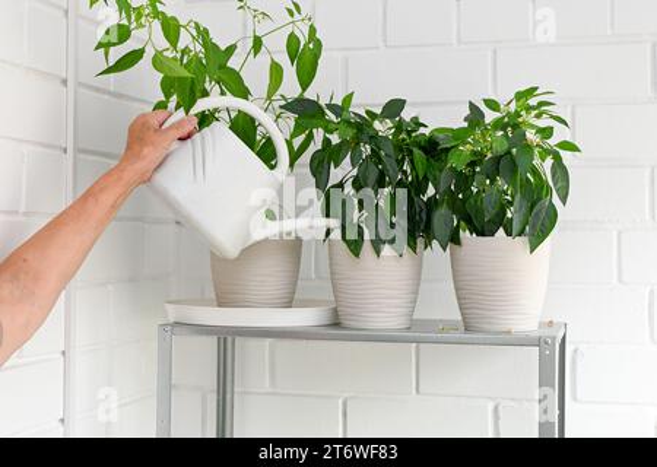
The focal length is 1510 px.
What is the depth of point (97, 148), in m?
2.54
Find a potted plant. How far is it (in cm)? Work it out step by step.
Location: (500, 207)
Edges: (491, 330), (520, 91)
Span in the image = sqrt((520 - 491)^2 + (330 - 91)^2) = 241 px
Actual span ≈ 36.9 cm
Depth = focal length * actual span / span in the image = 1510 * 36.9 / 241 = 231.2 cm
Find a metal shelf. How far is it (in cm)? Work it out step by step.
Location: (412, 334)
Edges: (158, 361), (564, 361)
Span in the image = 564 - 158 = 406 px
Actual span ≈ 61.8 cm
Depth = focal length * actual span / span in the image = 1510 * 61.8 / 406 = 229.8 cm
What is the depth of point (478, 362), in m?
2.67
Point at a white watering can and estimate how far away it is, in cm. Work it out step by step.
Location: (227, 183)
Edges: (178, 111), (263, 238)
Span in the image = sqrt((263 - 178)^2 + (238 - 111)^2) = 153 px
Actual span ≈ 23.2 cm
Depth = focal length * actual span / span in the image = 1510 * 23.2 / 153 = 229.0 cm
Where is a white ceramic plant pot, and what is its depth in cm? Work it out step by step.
Location: (374, 286)
Edges: (330, 269), (416, 302)
Span in the image = sqrt((416 - 330)^2 + (302 - 269)^2) = 92 px
Actual span ≈ 14.4 cm
Depth = focal length * actual span / span in the image = 1510 * 14.4 / 92 = 236.3 cm
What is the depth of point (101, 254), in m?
2.55
